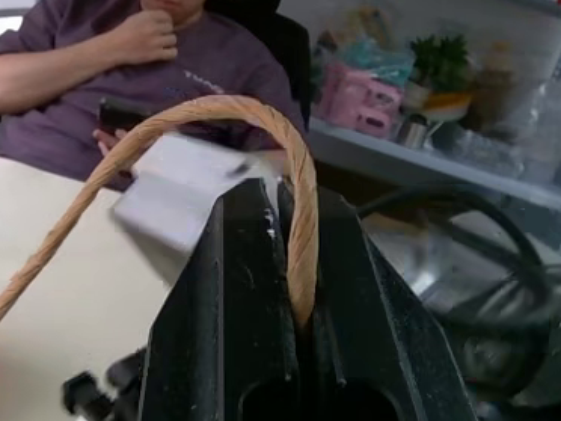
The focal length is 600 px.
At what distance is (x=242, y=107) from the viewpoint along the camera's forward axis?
9.8 centimetres

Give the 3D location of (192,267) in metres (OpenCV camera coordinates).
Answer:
(-0.011, 0.007, 0.073)

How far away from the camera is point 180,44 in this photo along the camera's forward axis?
3.308 feet

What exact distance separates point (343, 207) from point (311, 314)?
0.020 meters

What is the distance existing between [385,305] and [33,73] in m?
0.962

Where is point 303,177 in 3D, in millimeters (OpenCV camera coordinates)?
(3, -4, 78)

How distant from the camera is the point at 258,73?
1.069 meters

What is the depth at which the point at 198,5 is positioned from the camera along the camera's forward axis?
3.400 feet

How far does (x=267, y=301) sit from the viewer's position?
0.212 feet

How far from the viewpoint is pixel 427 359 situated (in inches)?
2.61

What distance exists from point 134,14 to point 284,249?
1042 mm

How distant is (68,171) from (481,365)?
75.8 centimetres

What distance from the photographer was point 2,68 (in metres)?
0.911

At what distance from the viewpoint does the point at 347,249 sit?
7.5 cm

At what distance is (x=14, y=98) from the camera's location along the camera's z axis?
36.15 inches

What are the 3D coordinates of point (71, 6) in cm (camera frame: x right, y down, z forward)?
(-36.4, -35.6, 98.4)

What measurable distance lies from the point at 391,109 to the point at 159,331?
1.515 meters
